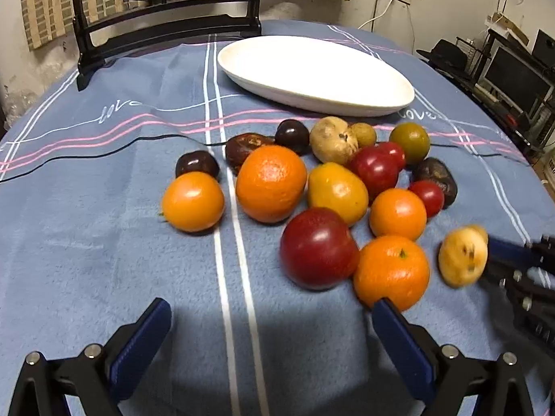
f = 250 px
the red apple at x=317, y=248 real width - 0.038 meters
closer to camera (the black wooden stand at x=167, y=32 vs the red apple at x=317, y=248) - the red apple
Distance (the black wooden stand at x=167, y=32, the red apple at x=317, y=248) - 0.494 meters
